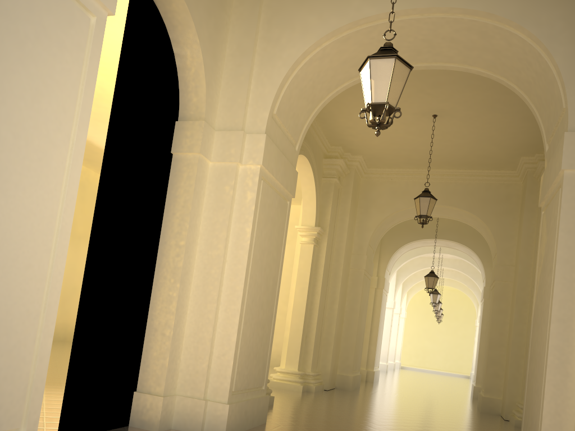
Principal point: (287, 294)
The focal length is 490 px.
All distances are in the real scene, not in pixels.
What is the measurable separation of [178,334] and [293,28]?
4.38 m

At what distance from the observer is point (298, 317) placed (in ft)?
42.0

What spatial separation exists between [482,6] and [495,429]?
785 centimetres

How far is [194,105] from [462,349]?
35.9m

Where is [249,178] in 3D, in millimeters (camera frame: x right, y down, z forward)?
(-506, -1546, 6567)

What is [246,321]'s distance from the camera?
662cm

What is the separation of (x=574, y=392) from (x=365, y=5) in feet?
17.4

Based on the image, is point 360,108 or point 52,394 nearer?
point 52,394

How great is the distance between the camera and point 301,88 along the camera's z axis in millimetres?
7093

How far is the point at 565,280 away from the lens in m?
5.25

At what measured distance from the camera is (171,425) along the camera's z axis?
6.33m

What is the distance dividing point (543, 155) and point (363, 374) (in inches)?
383

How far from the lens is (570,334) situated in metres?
5.18

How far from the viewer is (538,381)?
562cm

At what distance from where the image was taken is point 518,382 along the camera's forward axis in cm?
1203

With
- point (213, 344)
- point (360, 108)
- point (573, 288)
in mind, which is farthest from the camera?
point (360, 108)

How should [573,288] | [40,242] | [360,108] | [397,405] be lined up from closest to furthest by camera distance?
[40,242] → [573,288] → [360,108] → [397,405]

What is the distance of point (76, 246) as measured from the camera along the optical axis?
1877cm

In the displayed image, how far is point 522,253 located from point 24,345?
12.0 m

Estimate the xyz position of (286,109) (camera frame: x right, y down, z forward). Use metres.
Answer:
(-0.02, -2.63, 7.02)

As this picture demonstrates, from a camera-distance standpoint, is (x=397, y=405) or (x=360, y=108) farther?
(x=397, y=405)

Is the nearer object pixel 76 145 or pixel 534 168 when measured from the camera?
pixel 76 145

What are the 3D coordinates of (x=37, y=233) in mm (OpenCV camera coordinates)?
(-1632, -396, 3208)
